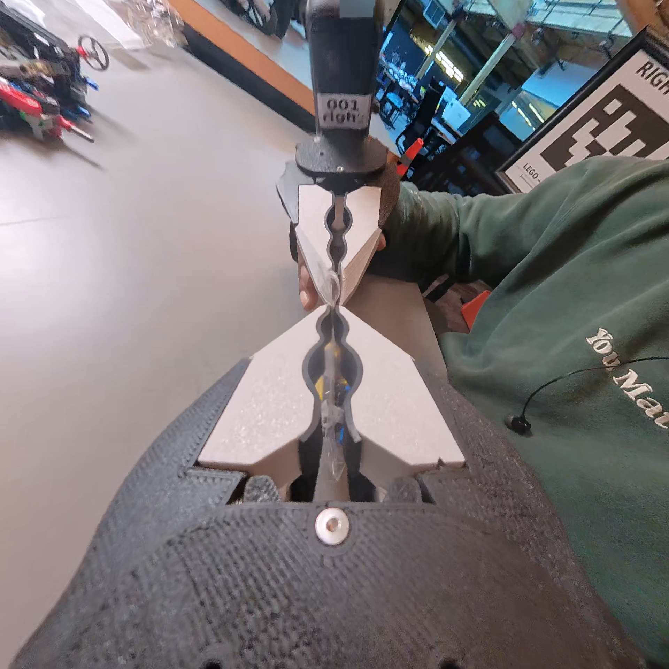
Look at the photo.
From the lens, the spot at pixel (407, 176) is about 2.649 meters away.
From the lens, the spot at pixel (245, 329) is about 0.220 meters away.
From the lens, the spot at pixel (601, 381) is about 0.236 meters away.
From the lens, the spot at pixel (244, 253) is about 0.270 meters away.
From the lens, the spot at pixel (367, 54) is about 0.174 meters away.
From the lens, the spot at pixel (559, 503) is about 0.223 meters away.
